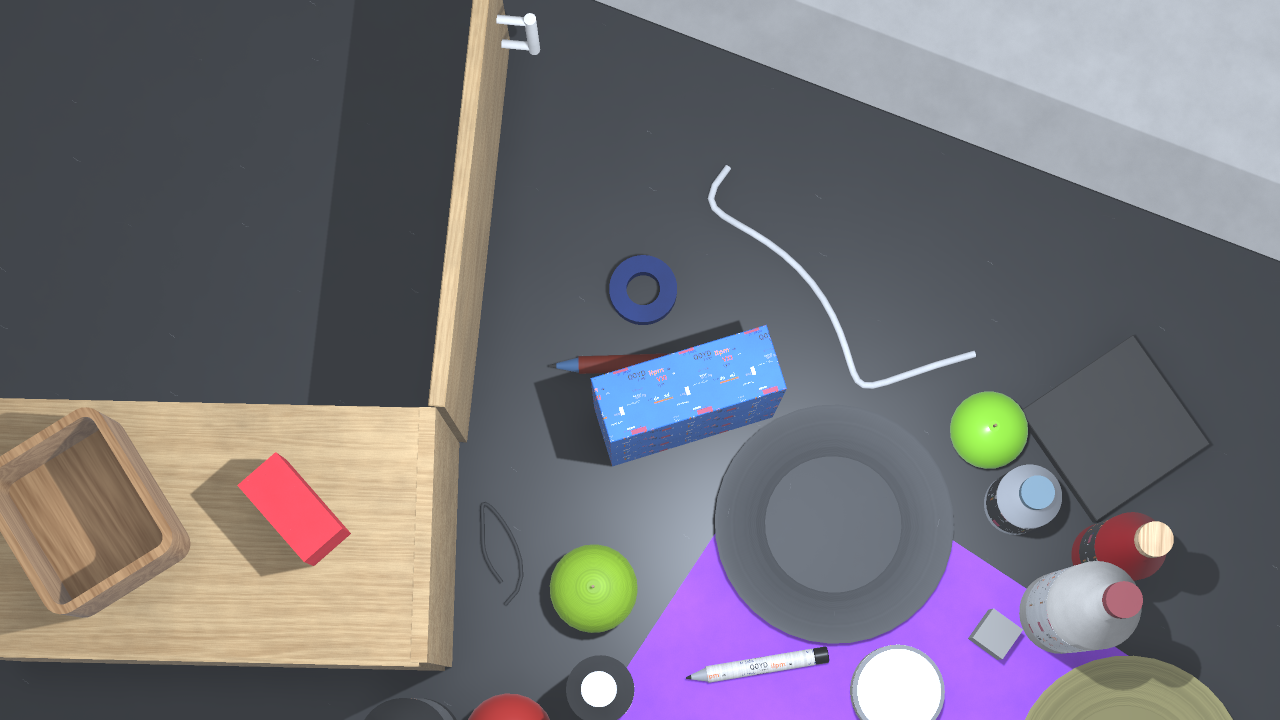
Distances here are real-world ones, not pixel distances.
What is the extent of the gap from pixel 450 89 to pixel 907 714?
28.95 inches

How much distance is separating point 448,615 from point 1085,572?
0.573 metres

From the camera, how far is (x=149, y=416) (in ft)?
6.600

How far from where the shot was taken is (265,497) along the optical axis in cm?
194.0

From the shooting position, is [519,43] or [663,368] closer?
[663,368]

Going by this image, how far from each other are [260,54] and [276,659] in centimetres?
65.4

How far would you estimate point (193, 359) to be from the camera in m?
2.303

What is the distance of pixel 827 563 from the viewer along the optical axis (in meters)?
2.274

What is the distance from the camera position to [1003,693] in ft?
7.420

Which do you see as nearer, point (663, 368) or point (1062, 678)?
point (663, 368)

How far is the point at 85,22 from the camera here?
234.9 cm

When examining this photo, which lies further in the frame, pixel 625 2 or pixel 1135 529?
pixel 625 2

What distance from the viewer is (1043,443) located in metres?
2.275

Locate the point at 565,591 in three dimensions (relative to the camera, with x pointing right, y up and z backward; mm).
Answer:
(-68, -211, -2206)

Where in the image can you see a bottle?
[600,688]

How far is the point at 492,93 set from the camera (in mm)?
2193

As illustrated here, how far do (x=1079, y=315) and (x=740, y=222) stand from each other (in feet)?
1.100

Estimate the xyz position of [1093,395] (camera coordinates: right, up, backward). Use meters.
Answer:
(0.427, -0.033, -2.281)
